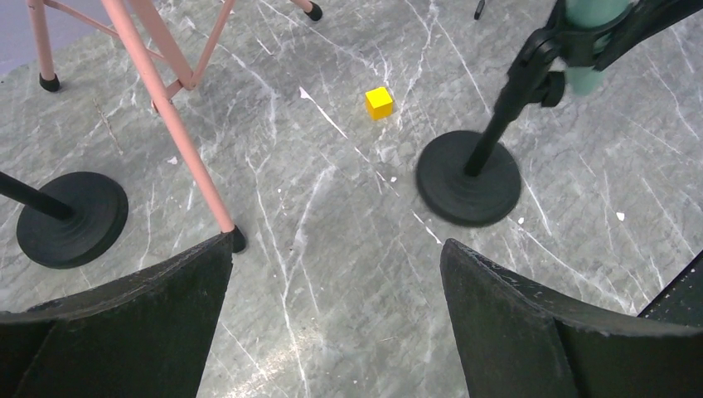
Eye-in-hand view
Tell me the distance from the viewpoint to the point at x=588, y=78.
=> ~255 mm
So how far away from us is the point at x=270, y=317 in this picture?
=> ~347 mm
camera to the point at x=141, y=127 distance pls
=> ~442 mm
